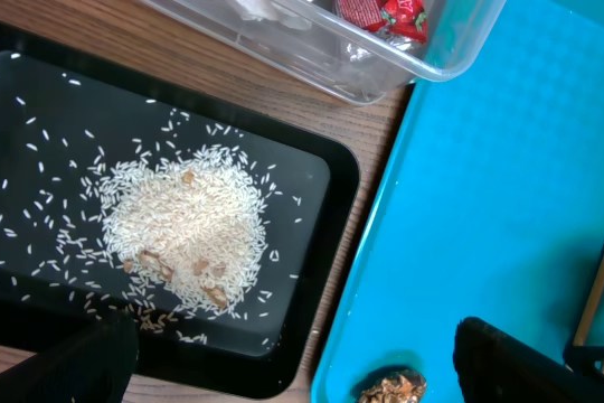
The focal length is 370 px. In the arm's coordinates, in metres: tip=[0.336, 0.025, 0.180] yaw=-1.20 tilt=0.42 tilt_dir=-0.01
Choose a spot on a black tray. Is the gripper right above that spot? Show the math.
Black tray: at (247, 369)
Going straight down, the gripper lands at: (256, 232)
Error right in the image ≈ -0.007 m
Error up in the image ≈ -0.106 m
Image right, in the arm's axes = (cos(yaw), sin(yaw)) = (cos(-1.20), sin(-1.20)) = (0.362, -0.932)
Image up, in the arm's axes = (-sin(yaw), cos(yaw)) = (0.932, 0.362)
Move = error right · image right + error up · image up = -0.007 · (0.362, -0.932) + (-0.106) · (0.932, 0.362) = (-0.101, -0.032) m
Goal = tip + move = (0.336, 0.025) + (-0.101, -0.032) = (0.235, -0.007) m
Distance to move = √((-0.101)² + (-0.032)²) = 0.106 m
Lined up (within 0.02 m)? 0.106 ≥ 0.02, so no
